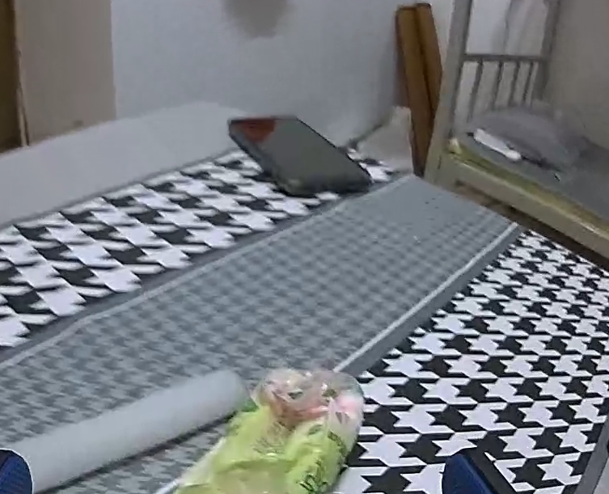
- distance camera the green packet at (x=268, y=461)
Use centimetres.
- 14.2 cm
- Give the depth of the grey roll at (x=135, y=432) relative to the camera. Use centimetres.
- 17.4 cm
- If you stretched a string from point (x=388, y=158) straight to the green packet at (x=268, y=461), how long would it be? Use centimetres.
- 202.3 cm
